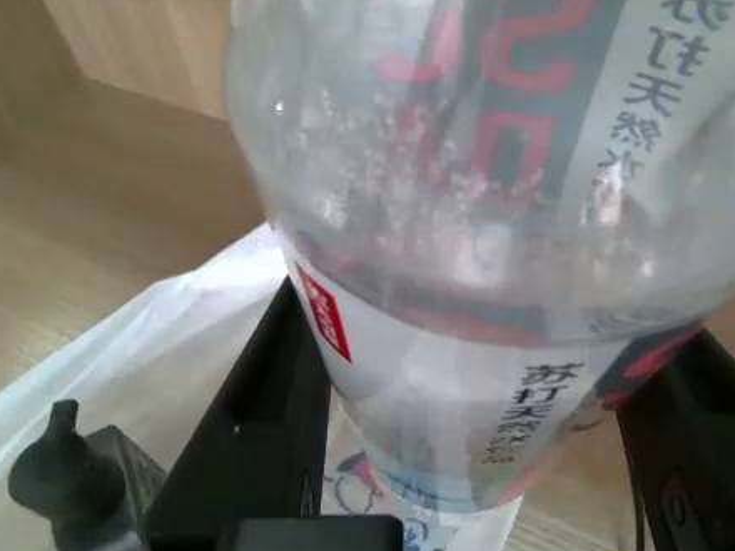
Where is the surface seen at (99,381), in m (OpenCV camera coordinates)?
(-0.119, 0.047, 0.251)

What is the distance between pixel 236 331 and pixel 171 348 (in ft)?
0.104

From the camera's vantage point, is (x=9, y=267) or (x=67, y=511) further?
(x=9, y=267)

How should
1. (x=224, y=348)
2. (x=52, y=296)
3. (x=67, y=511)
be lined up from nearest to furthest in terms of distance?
(x=67, y=511) < (x=224, y=348) < (x=52, y=296)

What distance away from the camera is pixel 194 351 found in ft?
0.907

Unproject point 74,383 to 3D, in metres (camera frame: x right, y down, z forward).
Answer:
(-0.127, 0.047, 0.246)

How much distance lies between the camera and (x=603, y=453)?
0.336 m

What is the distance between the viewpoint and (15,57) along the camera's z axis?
1.995 ft

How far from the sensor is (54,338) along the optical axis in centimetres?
46.4

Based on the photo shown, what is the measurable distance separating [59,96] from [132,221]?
239 millimetres

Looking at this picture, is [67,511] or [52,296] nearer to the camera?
[67,511]

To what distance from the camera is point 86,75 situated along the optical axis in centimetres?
68.0

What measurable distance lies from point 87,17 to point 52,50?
56 mm

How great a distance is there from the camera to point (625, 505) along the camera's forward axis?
314 millimetres

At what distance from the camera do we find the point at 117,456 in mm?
223

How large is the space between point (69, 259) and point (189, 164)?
5.87 inches

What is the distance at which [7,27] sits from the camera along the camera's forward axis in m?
0.591

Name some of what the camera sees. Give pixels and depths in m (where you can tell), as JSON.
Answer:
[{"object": "water bottle", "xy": [542, 201]}, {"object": "bag", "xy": [134, 368], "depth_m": 0.257}]
